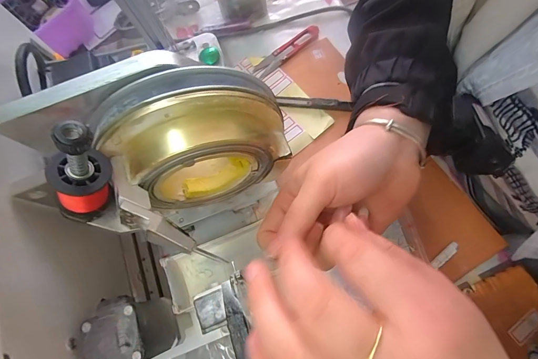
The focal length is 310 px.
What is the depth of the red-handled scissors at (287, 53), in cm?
39.8
